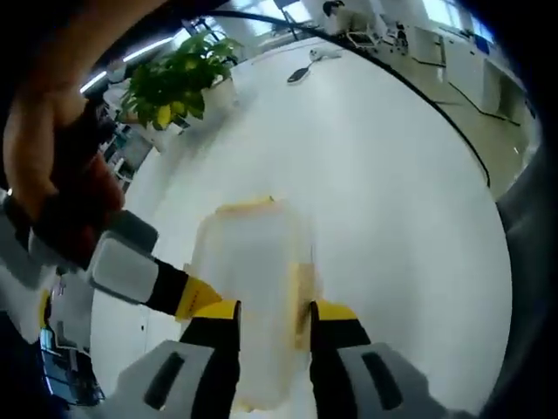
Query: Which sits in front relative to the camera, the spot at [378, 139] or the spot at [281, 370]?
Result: The spot at [281, 370].
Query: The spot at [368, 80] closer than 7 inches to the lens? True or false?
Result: False.
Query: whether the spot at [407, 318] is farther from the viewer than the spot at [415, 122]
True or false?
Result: False.
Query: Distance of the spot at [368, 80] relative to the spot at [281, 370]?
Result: About 22.1 inches.
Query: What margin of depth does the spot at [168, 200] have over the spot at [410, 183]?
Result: About 8.7 inches.
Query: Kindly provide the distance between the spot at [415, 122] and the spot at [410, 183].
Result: About 5.4 inches.
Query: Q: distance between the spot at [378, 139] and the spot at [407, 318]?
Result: About 9.3 inches.
